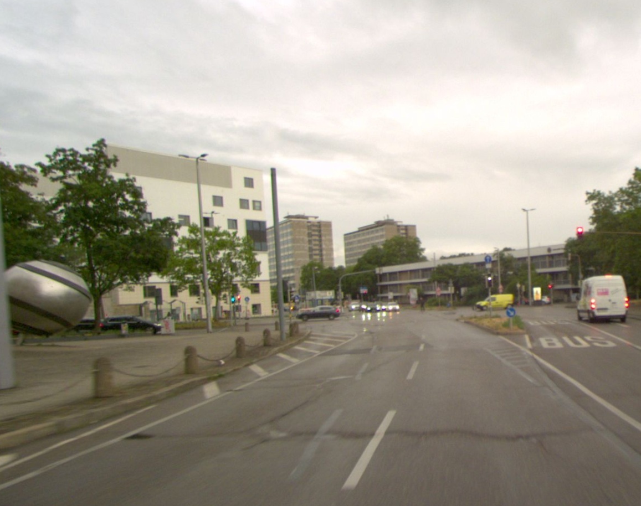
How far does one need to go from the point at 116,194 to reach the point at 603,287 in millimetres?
32947

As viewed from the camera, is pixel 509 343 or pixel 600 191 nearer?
pixel 509 343

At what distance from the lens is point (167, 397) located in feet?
35.4

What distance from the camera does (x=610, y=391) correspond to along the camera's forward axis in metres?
7.56

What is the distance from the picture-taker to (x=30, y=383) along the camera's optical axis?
48.4 ft

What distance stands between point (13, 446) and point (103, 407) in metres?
2.30

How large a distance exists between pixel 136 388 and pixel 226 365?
4.74 m

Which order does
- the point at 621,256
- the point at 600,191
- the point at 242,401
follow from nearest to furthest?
the point at 242,401 → the point at 621,256 → the point at 600,191

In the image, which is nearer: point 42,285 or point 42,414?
point 42,414

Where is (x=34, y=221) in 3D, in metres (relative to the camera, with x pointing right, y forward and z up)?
(-15.39, 36.11, 1.48)

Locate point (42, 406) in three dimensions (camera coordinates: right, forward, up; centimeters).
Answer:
(-465, 1074, -282)

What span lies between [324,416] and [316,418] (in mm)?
132

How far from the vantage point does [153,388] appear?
11754mm

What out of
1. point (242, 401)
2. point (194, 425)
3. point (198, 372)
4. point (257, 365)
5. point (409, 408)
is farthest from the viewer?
point (257, 365)

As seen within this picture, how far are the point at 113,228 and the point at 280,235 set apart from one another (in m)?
21.1

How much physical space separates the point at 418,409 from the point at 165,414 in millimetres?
4441

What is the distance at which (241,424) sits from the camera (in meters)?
7.95

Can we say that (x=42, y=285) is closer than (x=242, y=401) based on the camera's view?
No

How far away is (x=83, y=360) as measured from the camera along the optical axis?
67.2 ft

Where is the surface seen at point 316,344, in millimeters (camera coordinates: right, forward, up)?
(56, 24168, -4244)

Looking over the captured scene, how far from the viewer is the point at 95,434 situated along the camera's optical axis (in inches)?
335

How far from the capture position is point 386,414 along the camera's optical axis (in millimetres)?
7421

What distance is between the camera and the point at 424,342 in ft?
64.6
